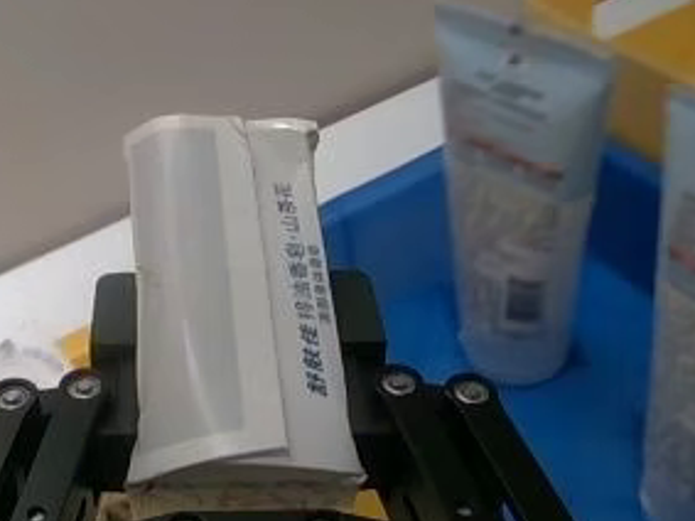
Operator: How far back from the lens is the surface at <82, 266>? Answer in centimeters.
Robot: 55.4 centimeters.
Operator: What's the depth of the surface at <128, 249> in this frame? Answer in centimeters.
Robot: 56.5 centimeters.
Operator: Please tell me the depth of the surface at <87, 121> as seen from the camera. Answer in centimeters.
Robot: 53.6 centimeters.
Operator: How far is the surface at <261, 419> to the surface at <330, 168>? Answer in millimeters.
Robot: 467 millimeters.
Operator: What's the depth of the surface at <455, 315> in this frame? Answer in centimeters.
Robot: 49.8 centimeters.
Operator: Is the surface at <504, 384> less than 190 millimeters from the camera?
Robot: Nope.
